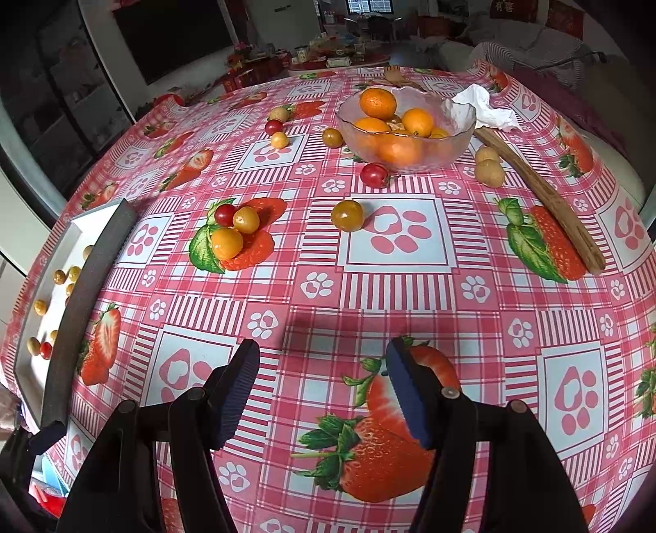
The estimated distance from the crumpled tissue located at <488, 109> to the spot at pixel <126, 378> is 443 millimetres.
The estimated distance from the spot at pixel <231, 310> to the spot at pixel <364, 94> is 225 millimetres.
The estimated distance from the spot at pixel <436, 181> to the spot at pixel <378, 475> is 212 millimetres.
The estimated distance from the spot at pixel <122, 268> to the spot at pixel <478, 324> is 311 millimetres.
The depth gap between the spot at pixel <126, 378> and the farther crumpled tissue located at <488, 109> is 49 millimetres.
